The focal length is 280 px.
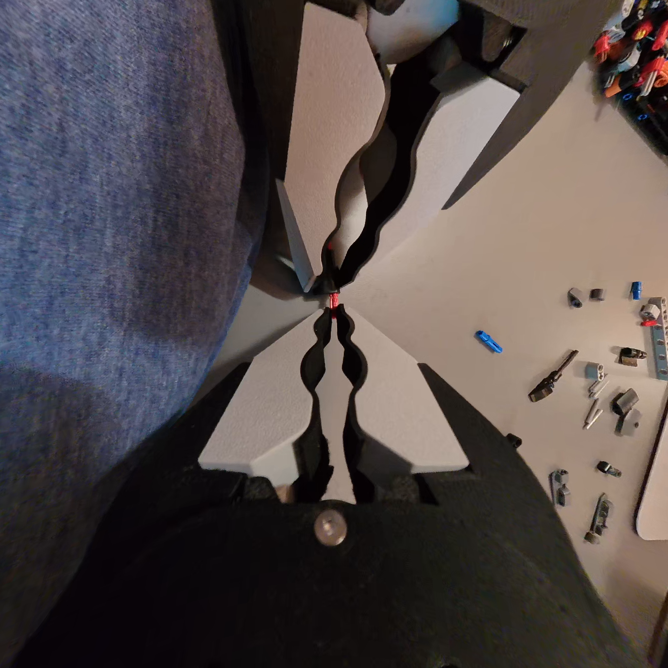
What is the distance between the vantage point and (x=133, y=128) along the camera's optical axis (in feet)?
0.200

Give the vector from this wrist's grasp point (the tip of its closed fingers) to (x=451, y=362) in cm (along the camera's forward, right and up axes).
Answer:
(4.2, 8.1, -3.5)

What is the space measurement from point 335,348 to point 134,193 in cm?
11.9

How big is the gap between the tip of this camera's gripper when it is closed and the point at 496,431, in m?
0.099

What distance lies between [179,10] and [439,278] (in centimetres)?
16.4

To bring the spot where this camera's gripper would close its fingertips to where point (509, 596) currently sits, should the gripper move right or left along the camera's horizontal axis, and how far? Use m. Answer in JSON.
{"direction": "right", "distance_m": 0.026}

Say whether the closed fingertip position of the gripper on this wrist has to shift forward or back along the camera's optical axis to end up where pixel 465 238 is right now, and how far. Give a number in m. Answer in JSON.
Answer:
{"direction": "forward", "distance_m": 0.035}

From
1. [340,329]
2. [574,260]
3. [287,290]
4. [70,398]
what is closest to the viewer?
[70,398]

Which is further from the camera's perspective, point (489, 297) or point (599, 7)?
point (489, 297)

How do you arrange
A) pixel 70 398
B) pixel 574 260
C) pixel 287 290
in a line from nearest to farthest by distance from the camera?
pixel 70 398 → pixel 287 290 → pixel 574 260

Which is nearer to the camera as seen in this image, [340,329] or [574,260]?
[340,329]

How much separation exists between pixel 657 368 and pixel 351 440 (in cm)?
37.0

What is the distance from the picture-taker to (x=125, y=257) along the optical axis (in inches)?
2.63

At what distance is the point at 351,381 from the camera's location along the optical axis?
0.111m

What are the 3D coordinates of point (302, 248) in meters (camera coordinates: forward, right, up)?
(0.119, -0.013, 0.036)

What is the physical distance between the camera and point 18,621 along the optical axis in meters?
0.070

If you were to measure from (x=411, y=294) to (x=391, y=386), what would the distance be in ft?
0.352

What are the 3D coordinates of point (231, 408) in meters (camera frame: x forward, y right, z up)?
(0.077, -0.028, -0.020)

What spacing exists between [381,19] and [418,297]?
127mm

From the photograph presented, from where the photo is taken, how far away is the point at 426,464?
0.064m

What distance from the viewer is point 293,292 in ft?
0.508

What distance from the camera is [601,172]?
22.1 cm

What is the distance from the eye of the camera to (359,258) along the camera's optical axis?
5.21 inches

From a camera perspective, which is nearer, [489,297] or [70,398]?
[70,398]

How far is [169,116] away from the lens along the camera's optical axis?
2.58 inches

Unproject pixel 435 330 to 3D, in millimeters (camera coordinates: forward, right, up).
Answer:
(188, 68, 2)

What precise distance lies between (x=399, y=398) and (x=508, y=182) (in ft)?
0.640
